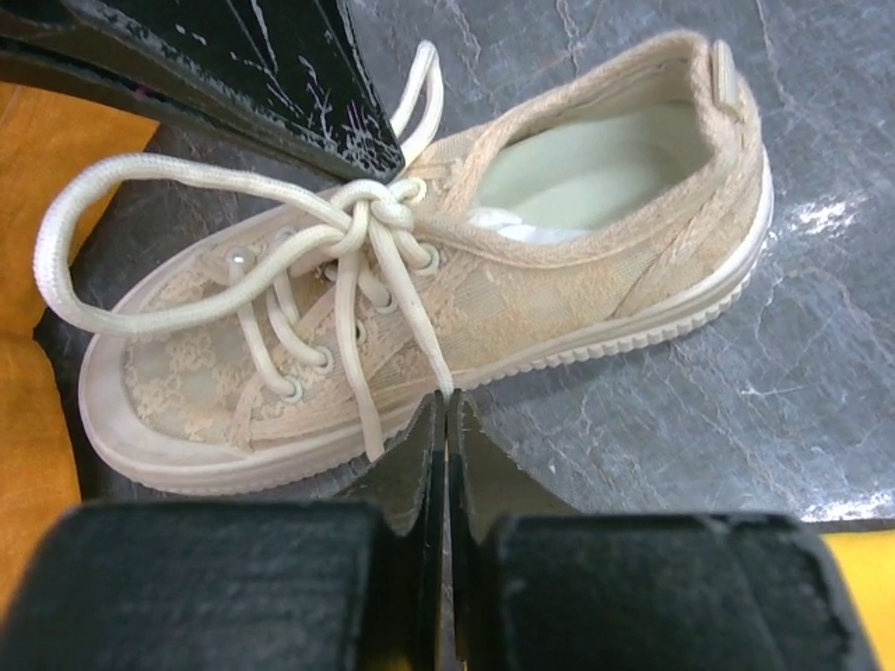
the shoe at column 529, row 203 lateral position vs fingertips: 1.0 in to the right
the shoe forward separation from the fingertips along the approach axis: 2.4 in
